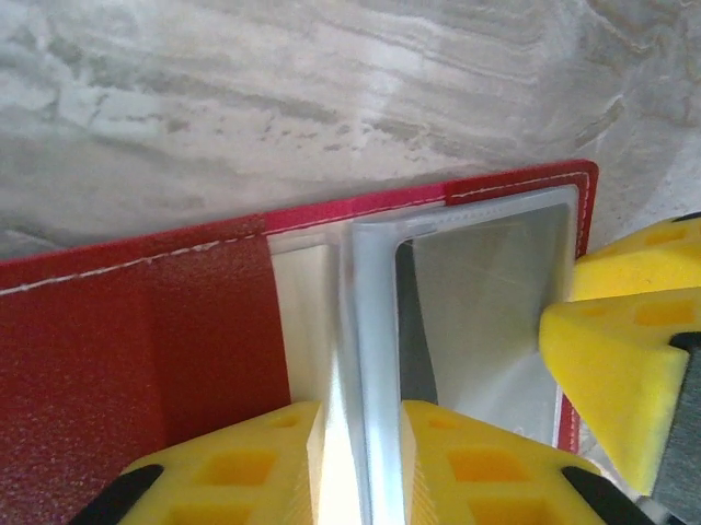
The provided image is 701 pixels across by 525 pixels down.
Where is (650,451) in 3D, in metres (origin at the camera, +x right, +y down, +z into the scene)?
(0.057, 0.036, 0.082)

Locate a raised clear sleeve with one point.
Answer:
(367, 317)

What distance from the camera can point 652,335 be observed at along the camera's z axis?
8.1cm

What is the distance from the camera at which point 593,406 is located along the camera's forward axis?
3.73 inches

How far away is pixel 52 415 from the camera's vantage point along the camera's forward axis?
0.065 meters

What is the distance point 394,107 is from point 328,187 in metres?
0.022

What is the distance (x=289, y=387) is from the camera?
8.7 centimetres

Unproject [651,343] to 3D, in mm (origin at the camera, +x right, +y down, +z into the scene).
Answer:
(54, 15, 78)

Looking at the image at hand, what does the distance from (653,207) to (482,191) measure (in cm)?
9.4

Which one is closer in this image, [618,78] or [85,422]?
[85,422]

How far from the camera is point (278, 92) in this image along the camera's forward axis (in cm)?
7.5

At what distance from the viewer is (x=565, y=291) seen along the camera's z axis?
124 millimetres

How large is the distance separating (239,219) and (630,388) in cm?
8.0

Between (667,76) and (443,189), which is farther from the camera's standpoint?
(667,76)

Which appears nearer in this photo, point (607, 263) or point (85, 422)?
point (85, 422)

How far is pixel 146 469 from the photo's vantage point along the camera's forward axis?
62mm

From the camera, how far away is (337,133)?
8.2cm

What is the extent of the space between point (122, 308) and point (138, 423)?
0.069ft
